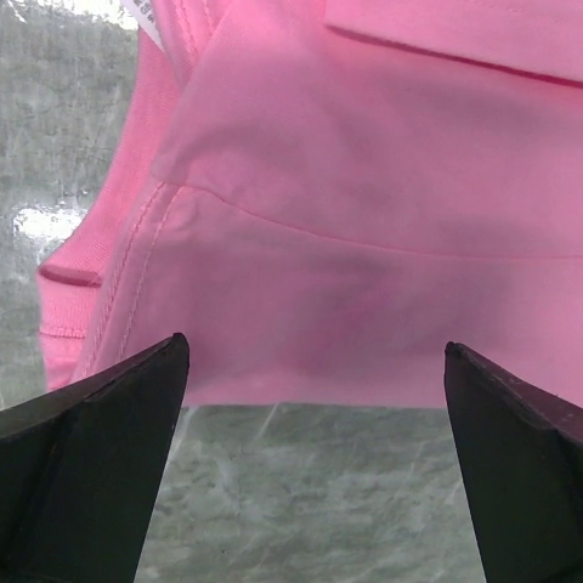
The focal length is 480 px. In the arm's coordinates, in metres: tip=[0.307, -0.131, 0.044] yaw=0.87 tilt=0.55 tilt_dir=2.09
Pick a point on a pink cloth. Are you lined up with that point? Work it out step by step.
Pink cloth: pixel (355, 185)
Going straight down, the gripper lands at: (303, 318)
Gap right in the image ≈ 0.019 m
Gap up in the image ≈ 0.047 m
Image right, in the arm's axes = (cos(yaw), sin(yaw)) = (cos(0.87), sin(0.87)) = (0.645, 0.764)
Image up, in the arm's axes = (-sin(yaw), cos(yaw)) = (-0.764, 0.645)
Move = gap right * image right + gap up * image up = 0.019 * (0.645, 0.764) + 0.047 * (-0.764, 0.645) = (-0.024, 0.045) m
New position = tip + move = (0.307, -0.131) + (-0.024, 0.045) = (0.283, -0.086) m
Length of the move = sqrt((-0.024)^2 + 0.045^2) = 0.051 m
Lined up (within 0.02 m)? 0.051 >= 0.02, so no
